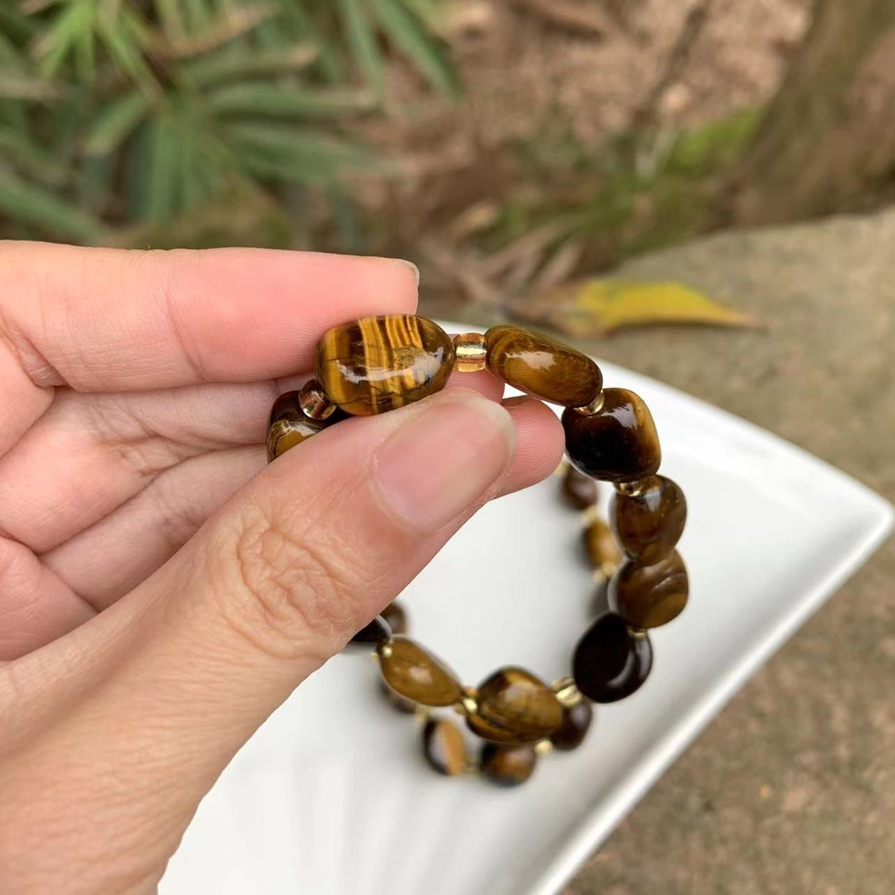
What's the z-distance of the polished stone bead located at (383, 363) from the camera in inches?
5.7
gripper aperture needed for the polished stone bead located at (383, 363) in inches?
0.4
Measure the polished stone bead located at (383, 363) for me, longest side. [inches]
0.6
